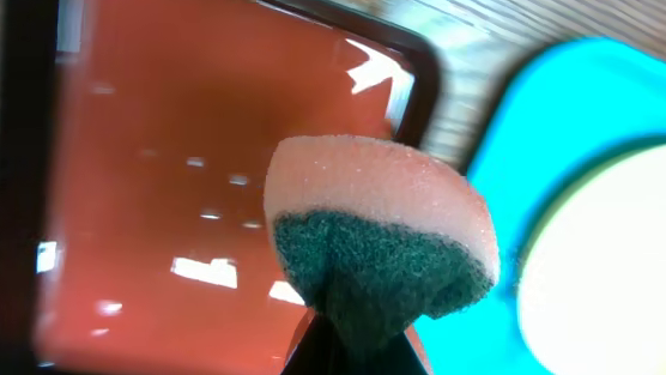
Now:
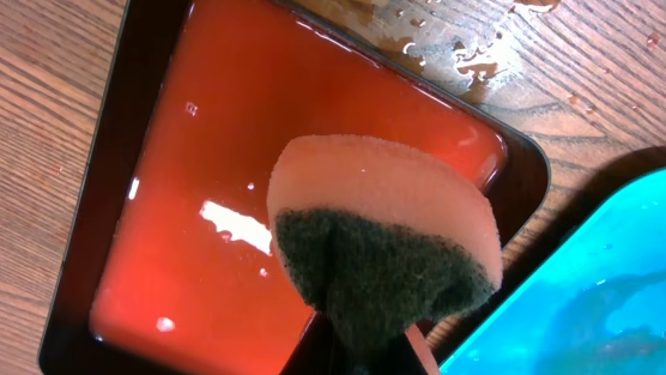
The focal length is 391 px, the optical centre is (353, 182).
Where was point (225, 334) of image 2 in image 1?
[187, 328]
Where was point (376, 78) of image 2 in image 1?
[273, 22]
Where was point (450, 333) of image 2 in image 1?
hidden
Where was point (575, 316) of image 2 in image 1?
[521, 226]
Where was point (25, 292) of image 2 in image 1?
out of view
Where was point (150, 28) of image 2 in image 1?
out of view
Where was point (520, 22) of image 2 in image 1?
out of view
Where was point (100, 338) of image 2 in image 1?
[50, 363]
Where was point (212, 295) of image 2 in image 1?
[163, 286]
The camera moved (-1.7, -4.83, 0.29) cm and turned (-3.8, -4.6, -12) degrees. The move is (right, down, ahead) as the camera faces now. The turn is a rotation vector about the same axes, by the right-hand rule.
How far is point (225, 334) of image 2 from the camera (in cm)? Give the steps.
Same point in image 1: (187, 328)
Lens distortion: small
With the camera's turn undone = (187, 328) rotated by (3.8, 4.6, 12) degrees = (203, 263)
Parallax in y = 263 - 334 = -71 px
Pixels from centre = 263 - 182 = 81 px
Depth = (focal length · move down - pixels from centre · move ahead) / parallax = (391 · (-4.83) - 81 · 0.29) / (-71) = (-1888.53 - 23.49) / (-71) = -1912.02 / (-71) = 26.9 cm
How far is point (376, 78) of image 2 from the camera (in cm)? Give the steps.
Same point in image 1: (273, 22)
Lens distortion: small
With the camera's turn undone = (273, 22) rotated by (3.8, 4.6, 12) degrees = (341, -18)
Parallax in y = -18 - 78 = -96 px
Pixels from centre = -18 - 182 = -200 px
Depth = (focal length · move down - pixels from centre · move ahead) / parallax = (391 · (-4.83) - (-200) · 0.29) / (-96) = (-1888.53 - (-58)) / (-96) = -1830.53 / (-96) = 19.1 cm
